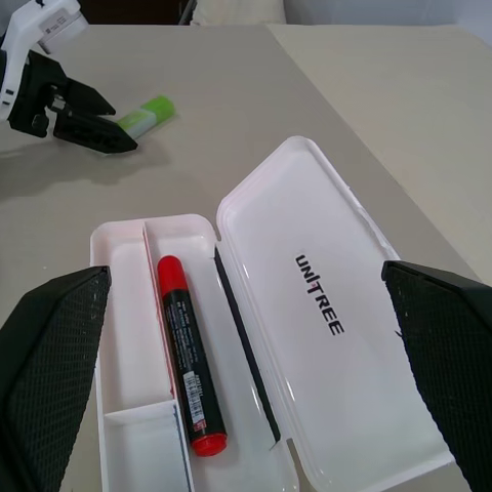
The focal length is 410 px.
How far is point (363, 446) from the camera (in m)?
0.17
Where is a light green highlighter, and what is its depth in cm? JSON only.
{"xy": [158, 110], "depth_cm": 41.5}
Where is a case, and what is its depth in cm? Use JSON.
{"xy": [311, 368], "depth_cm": 20.2}
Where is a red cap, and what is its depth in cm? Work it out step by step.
Pixel: (211, 445)
Edges: (195, 450), (226, 440)
Size in the image = sqrt((226 - 195)**2 + (450 - 440)**2) = 33 px
Physical size ~ 1.6 cm
Distance = focal length * physical size / size in the image = 410 * 1.6 / 33 = 19.9 cm
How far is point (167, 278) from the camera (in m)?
0.26
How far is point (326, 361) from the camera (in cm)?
19.6
